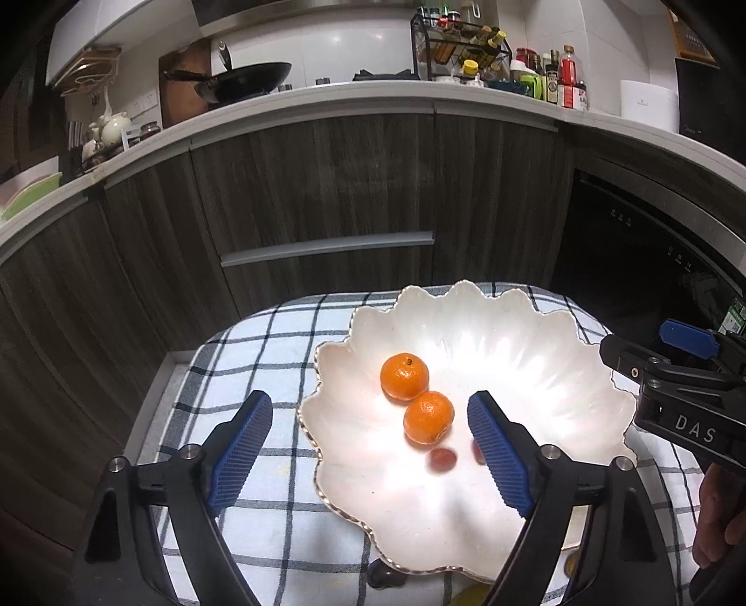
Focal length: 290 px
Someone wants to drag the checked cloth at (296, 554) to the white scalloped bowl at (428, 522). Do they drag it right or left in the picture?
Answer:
right
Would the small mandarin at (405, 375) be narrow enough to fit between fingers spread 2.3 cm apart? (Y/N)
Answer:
N
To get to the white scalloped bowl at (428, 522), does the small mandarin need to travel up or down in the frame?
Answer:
down
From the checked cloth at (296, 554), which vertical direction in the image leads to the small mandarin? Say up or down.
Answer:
up
